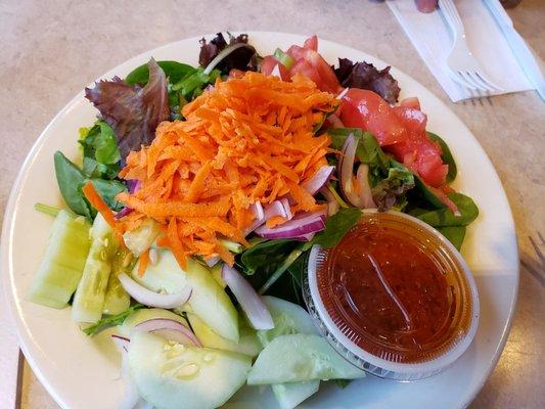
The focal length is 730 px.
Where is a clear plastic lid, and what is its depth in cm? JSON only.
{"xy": [364, 323], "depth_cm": 31.3}
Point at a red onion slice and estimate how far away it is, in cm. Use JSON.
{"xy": [349, 171], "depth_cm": 35.4}
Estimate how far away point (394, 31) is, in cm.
51.0
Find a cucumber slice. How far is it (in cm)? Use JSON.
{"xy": [300, 361], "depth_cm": 31.3}
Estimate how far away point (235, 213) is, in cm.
32.4
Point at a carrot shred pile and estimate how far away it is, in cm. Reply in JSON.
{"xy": [228, 162], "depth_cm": 32.3}
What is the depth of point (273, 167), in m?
0.326
